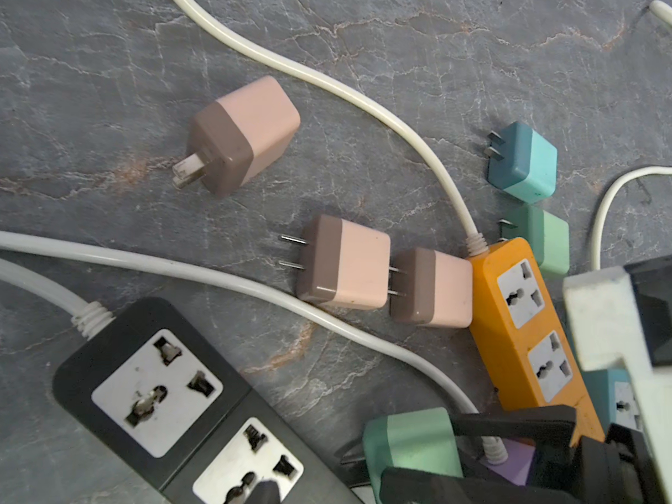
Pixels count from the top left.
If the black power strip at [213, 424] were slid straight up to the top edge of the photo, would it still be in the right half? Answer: No
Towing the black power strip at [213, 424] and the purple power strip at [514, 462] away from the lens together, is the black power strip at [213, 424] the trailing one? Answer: Yes
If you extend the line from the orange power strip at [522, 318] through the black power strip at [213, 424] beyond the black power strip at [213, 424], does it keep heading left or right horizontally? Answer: Left
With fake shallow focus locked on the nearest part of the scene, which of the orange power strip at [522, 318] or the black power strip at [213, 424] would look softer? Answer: The orange power strip
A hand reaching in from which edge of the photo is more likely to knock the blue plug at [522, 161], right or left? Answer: Right
